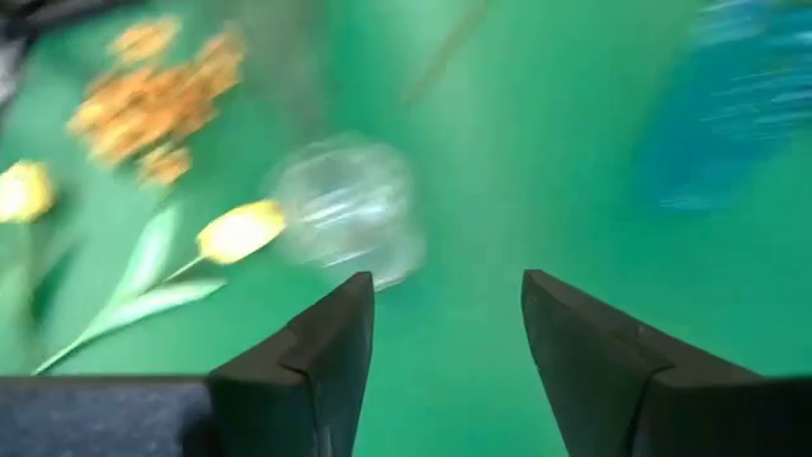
Measure the gap from the fingertips to the yellow tulip at (x=249, y=226). Report lengths in meters. Leave out the unit.
Answer: 0.207
